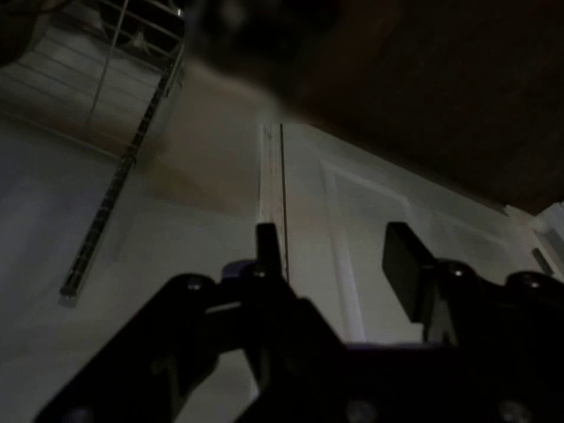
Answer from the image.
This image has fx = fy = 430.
Point x=347, y=181 is at a depth of 115.6 centimeters.
The distance from the camera to point x=469, y=253 exceeds that to point x=179, y=120 by 27.7 centimeters.
The photo places point x=129, y=282 at a depth of 60.9 centimeters.
Point x=243, y=161 appears at a camera distance of 97.2 centimeters.
Relative to the camera, point x=68, y=297 sits at a depth of 54.5 centimeters.
Looking through the camera, point x=394, y=81 is about 124.5 centimeters away.
The Euclidean distance from point x=347, y=181 to point x=129, y=282 measures 69.7 centimeters.
